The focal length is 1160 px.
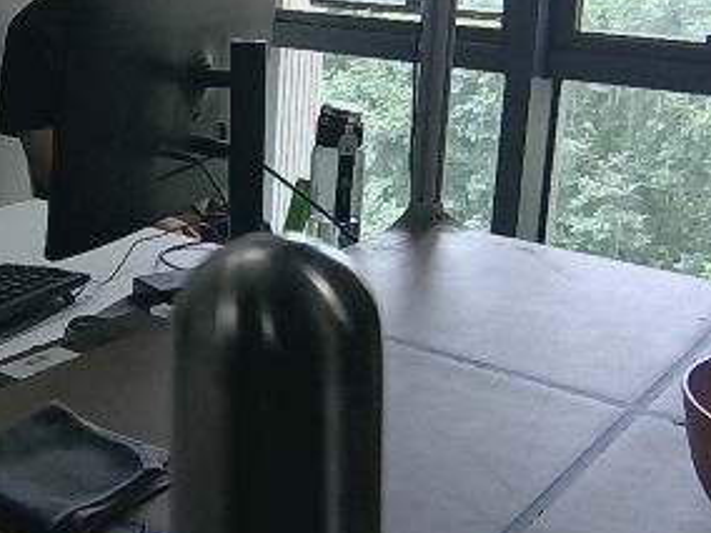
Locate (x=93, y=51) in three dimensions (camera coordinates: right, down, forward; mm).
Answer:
(-252, -208, 1097)

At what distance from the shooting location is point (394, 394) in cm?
96.6

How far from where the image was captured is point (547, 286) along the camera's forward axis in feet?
4.179

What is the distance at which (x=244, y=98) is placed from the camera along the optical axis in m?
1.305

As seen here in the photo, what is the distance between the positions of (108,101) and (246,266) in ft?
3.523

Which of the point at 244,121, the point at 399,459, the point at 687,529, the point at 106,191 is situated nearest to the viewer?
the point at 687,529

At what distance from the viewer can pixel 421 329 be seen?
1.123m

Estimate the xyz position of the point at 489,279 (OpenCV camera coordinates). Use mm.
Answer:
(142, 12, 1288)

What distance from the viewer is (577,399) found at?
0.988m

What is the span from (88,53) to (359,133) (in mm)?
473

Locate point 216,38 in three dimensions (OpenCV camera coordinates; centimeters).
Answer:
(-16.0, -26.6, 133.9)

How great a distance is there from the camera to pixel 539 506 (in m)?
0.809

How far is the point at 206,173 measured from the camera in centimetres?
138.8

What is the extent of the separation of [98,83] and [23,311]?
32.3 centimetres

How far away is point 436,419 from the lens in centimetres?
92.6

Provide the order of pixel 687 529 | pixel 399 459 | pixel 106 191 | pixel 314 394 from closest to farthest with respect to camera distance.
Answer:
1. pixel 314 394
2. pixel 687 529
3. pixel 399 459
4. pixel 106 191

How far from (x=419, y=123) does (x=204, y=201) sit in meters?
0.282

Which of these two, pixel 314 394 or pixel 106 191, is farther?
pixel 106 191

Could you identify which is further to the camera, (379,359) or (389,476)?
(389,476)

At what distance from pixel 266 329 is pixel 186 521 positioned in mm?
21

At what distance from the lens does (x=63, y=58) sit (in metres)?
1.065

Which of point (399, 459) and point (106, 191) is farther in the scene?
point (106, 191)

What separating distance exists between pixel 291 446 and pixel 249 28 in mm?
1349
